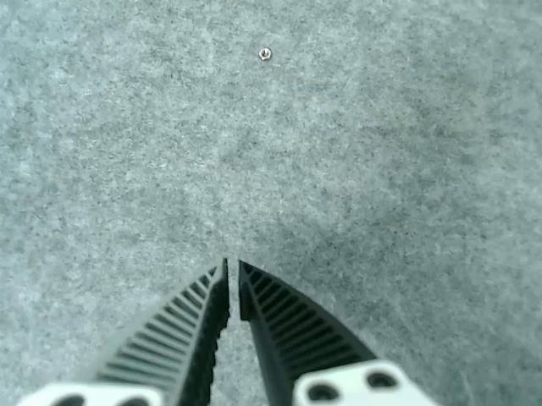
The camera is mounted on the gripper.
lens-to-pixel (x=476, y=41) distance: 18.2 cm.
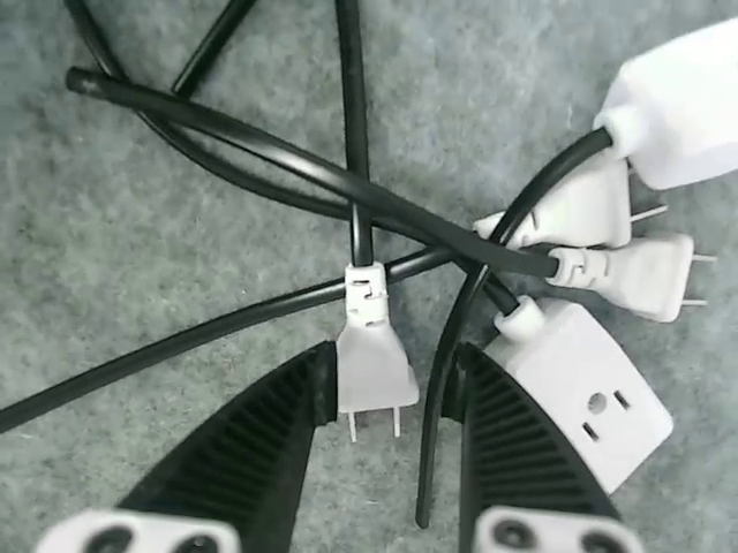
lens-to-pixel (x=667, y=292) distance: 14.0 cm.
